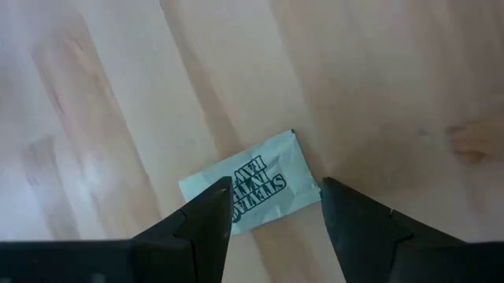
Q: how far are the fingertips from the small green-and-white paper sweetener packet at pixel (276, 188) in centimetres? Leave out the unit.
0.1
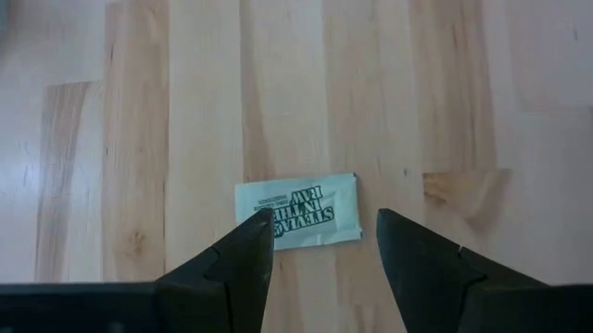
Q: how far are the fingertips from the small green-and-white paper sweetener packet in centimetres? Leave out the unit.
4.0
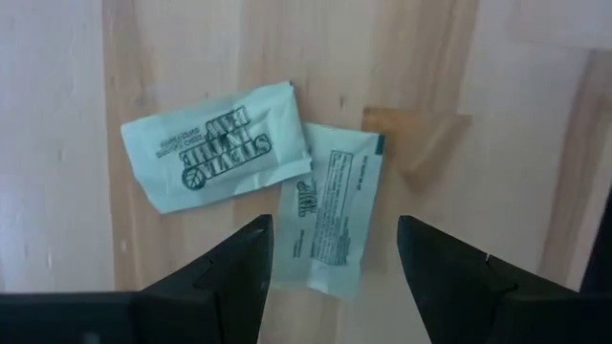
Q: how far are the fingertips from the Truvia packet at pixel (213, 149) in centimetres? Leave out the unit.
5.1
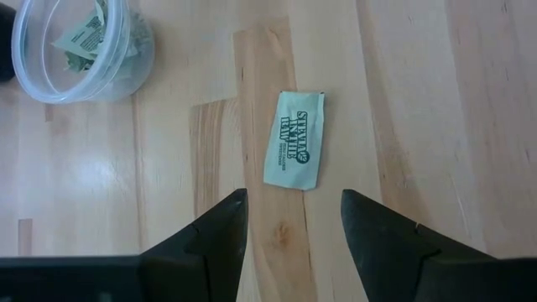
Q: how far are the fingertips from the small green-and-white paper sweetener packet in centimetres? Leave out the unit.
6.8
